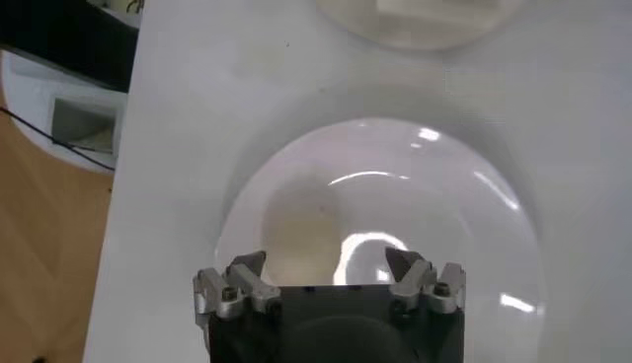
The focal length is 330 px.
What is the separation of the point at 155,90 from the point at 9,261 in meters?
1.239

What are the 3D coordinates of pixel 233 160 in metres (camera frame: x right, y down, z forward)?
(-0.089, -0.026, 0.337)

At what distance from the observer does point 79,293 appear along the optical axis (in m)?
1.112

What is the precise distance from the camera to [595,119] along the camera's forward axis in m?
0.359

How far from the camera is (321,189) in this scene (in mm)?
327

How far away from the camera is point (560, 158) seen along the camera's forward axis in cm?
35.3

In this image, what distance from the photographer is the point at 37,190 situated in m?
1.116

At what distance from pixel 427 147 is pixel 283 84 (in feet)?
0.528

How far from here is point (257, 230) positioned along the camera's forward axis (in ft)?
1.035

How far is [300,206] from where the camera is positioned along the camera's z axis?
0.325 metres

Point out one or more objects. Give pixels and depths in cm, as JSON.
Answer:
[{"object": "baozi", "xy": [302, 227], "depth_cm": 32.6}]

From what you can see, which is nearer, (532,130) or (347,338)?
(347,338)

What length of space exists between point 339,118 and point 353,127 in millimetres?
29

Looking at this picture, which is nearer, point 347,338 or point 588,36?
point 347,338

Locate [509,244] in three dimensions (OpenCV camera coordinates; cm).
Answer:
(19.2, 6.0, 32.9)

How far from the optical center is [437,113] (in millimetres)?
352

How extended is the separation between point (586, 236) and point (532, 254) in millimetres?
75

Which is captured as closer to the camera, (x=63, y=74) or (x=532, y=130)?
(x=532, y=130)
